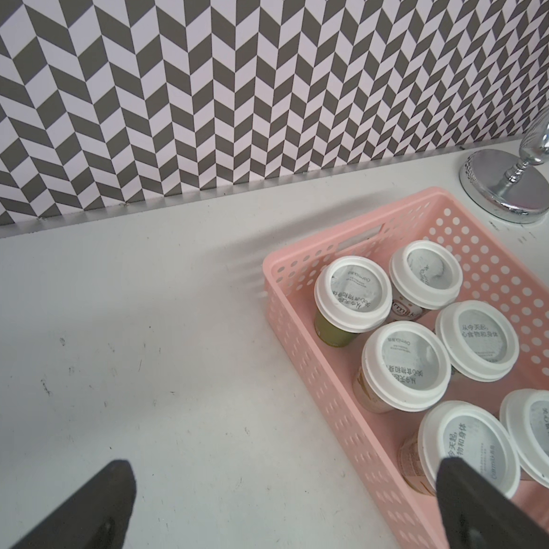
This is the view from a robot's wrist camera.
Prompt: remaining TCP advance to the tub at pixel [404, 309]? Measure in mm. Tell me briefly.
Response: 220 millimeters from the fingertips.

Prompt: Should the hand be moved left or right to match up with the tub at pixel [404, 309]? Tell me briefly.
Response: Confirmed: right.

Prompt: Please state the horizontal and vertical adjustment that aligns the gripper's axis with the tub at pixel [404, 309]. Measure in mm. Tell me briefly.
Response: You'd move 142 millimeters to the right and 82 millimeters down.

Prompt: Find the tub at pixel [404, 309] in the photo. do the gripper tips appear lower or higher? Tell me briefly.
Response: In the photo, the gripper tips appear lower than the tub at pixel [404, 309].

